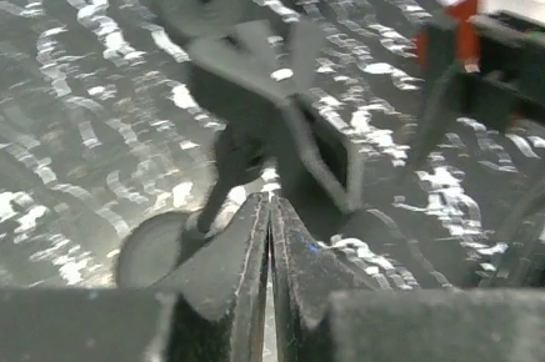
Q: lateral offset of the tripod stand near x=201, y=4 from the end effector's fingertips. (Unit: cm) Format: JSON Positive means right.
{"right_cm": -8.0}

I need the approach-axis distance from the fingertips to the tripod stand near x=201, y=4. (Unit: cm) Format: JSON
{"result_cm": 38.5}

